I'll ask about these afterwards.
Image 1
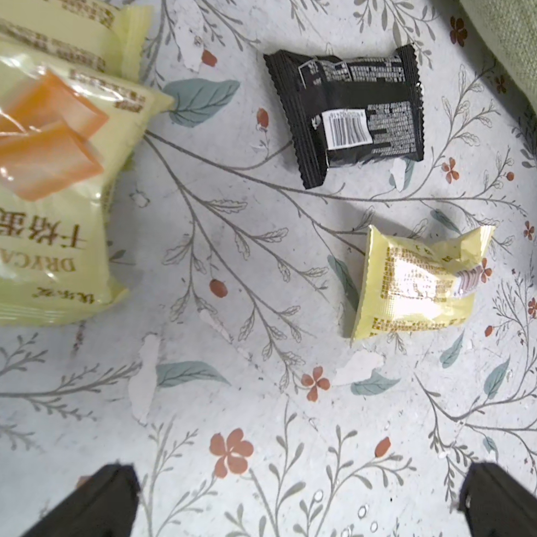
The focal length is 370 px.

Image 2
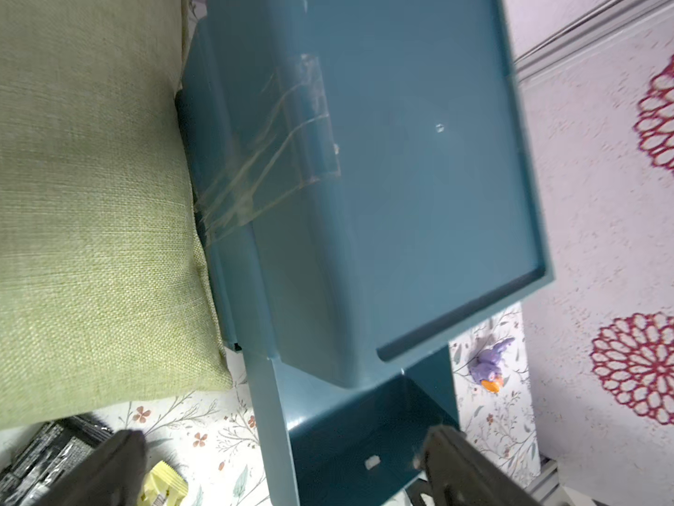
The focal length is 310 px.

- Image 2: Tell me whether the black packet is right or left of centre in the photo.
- Left.
